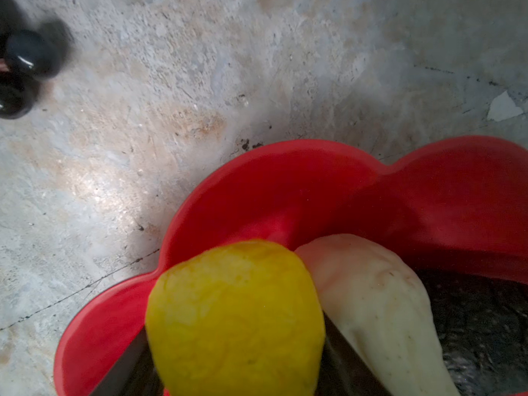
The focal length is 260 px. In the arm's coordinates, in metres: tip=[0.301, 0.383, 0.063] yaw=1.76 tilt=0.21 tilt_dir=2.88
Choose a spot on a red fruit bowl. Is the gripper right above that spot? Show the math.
Red fruit bowl: pixel (467, 197)
Going straight down, the gripper lands at: (225, 240)
Offset right in the picture: about 0.103 m
Offset up in the picture: about 0.037 m
Picture right, in the arm's axes = (cos(yaw), sin(yaw)) = (cos(1.76), sin(1.76)) = (-0.188, 0.982)
Picture up, in the arm's axes = (-sin(yaw), cos(yaw)) = (-0.982, -0.188)
Move = offset right * picture right + offset up * picture up = 0.103 * (-0.188, 0.982) + 0.037 * (-0.982, -0.188) = (-0.056, 0.094) m
Target = tip + move = (0.301, 0.383) + (-0.056, 0.094) = (0.245, 0.477) m
Length of the move = sqrt((-0.056)^2 + 0.094^2) = 0.109 m
Lined up (within 0.02 m)? 0.109 >= 0.02, so no
